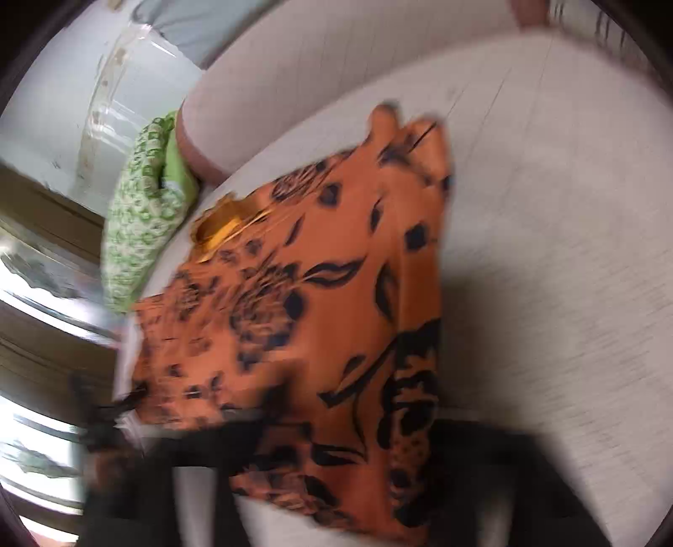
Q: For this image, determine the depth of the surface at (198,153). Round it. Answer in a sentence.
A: From the viewpoint of this photo, the surface at (198,153) is 0.42 m away.
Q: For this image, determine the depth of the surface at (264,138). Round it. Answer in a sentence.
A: From the viewpoint of this photo, the surface at (264,138) is 0.39 m away.
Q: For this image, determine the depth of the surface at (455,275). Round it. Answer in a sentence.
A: From the viewpoint of this photo, the surface at (455,275) is 0.11 m away.
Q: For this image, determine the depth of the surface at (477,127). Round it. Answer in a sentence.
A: From the viewpoint of this photo, the surface at (477,127) is 0.14 m away.
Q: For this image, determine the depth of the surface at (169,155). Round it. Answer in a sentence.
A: From the viewpoint of this photo, the surface at (169,155) is 0.48 m away.
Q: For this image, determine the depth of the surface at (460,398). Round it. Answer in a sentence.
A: From the viewpoint of this photo, the surface at (460,398) is 0.09 m away.
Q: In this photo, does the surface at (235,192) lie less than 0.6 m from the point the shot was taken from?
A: Yep.
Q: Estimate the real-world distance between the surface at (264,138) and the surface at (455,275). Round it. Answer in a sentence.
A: The surface at (264,138) and the surface at (455,275) are 0.43 m apart.
